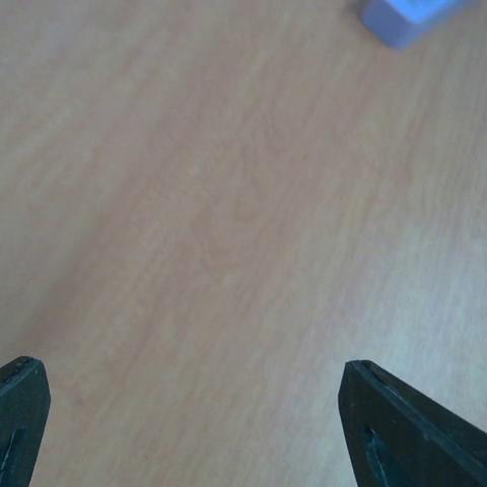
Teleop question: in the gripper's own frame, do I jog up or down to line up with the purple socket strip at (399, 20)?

up

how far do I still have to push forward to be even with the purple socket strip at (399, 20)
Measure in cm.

roughly 31.1 cm

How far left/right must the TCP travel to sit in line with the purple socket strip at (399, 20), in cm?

16.9 cm to the right

